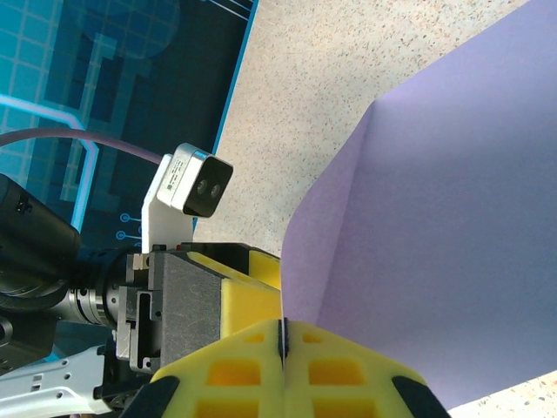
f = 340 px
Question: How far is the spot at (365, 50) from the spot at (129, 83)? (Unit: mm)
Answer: 460 millimeters

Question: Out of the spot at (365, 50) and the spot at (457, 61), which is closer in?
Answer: the spot at (457, 61)

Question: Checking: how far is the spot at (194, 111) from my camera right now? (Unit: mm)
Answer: 689 millimeters

